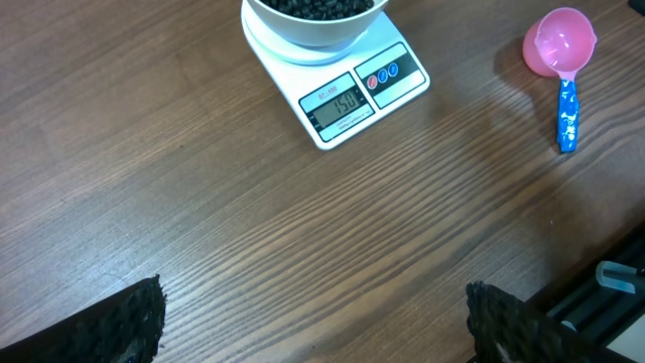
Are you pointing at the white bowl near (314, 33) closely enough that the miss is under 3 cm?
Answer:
no
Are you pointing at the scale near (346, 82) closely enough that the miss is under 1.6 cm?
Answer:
no
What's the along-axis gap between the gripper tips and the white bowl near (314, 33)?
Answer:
Close to 25.2 cm.
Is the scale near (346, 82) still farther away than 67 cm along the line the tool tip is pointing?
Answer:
no
